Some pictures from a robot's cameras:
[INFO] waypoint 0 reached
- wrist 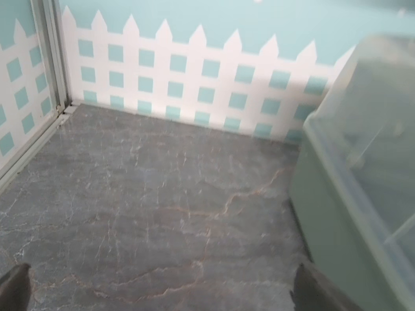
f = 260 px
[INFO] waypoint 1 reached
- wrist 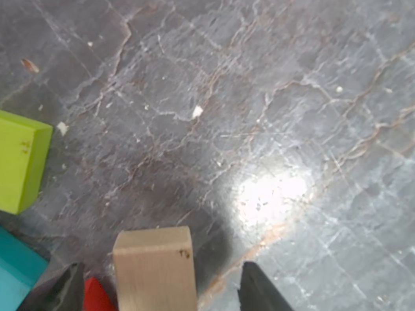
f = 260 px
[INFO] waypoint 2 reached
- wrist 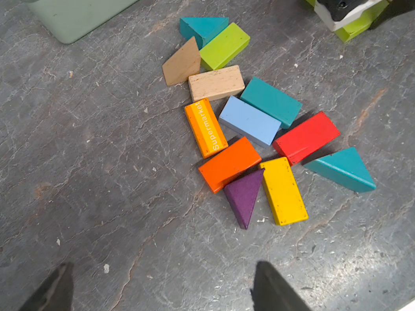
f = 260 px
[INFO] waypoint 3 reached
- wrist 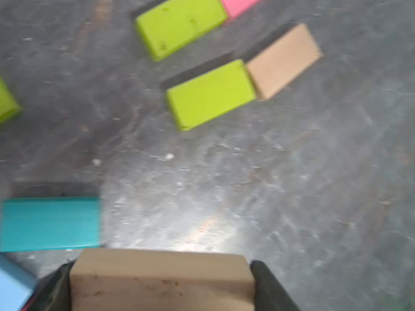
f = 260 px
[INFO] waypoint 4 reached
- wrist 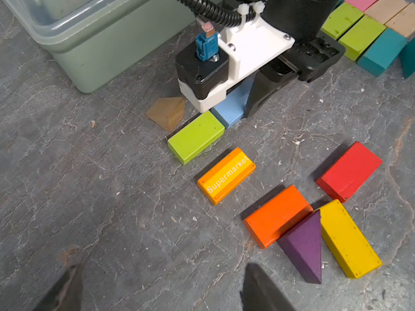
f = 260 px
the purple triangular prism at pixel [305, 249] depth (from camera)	25.5 cm.
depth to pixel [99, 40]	25.0 cm.
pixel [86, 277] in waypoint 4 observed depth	24.9 cm.
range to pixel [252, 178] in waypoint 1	11.0 cm.
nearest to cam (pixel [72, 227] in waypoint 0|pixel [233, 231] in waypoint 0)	Pixel [72, 227] in waypoint 0.
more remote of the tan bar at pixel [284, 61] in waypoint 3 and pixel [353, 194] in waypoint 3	Pixel [353, 194] in waypoint 3.
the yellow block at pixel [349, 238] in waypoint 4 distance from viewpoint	27.5 cm.
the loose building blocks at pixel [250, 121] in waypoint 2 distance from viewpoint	29.7 cm.
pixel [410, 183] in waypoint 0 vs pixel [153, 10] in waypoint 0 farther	Pixel [153, 10] in waypoint 0.
